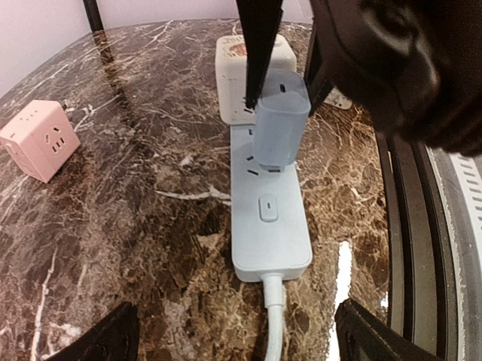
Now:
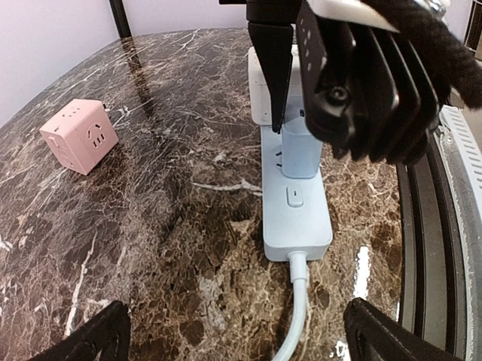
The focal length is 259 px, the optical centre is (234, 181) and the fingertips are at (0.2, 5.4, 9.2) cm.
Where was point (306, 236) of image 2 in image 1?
[282, 257]
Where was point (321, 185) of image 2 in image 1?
[298, 192]
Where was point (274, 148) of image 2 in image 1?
[245, 151]
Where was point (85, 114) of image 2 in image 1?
[42, 117]
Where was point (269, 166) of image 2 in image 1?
[240, 172]
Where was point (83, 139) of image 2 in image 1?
[41, 144]
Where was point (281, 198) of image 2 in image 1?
[253, 212]
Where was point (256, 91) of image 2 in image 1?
[224, 86]
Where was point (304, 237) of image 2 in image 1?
[279, 257]
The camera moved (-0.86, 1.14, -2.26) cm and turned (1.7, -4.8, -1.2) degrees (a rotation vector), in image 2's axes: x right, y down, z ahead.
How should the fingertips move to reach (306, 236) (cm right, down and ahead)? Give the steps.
Match in image 1: (282, 257)
Lens distortion: small
Corrected for the turn = (282, 257) rotated by (-1.7, 4.8, 1.2) degrees = (304, 268)
Parallax in y = 268 − 236 = 32 px
Pixels from centre = 268 − 181 = 87 px
Depth = (focal length × move down − pixels from centre × move ahead) / parallax = (259 × 1.14 − 87 × (-2.26)) / 32 = (295.26 − (-196.62)) / 32 = 491.88 / 32 = 15.4 cm
Right of the camera ≈ 4.5 cm
Down from the camera ≈ 3.4 cm
From the fingertips = (right, down, depth) − fingertips = (4.5, 3.4, 15.4) − (0.2, 5.4, 9.2) = (4.3, -2.0, 6.2) cm
Is that point where the fingertips would close? no
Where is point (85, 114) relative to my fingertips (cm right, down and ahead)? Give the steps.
Match in image 1: (42, 117)
Lens distortion: too large to triangulate
Depth by eye ≈ 22.6 cm
Right of the camera ≈ -15.1 cm
Down from the camera ≈ -6.8 cm
From the fingertips = (right, down, depth) − fingertips = (-15.1, -6.8, 22.6) − (0.2, 5.4, 9.2) = (-15.3, -12.2, 13.4) cm
Is that point where the fingertips would close? no
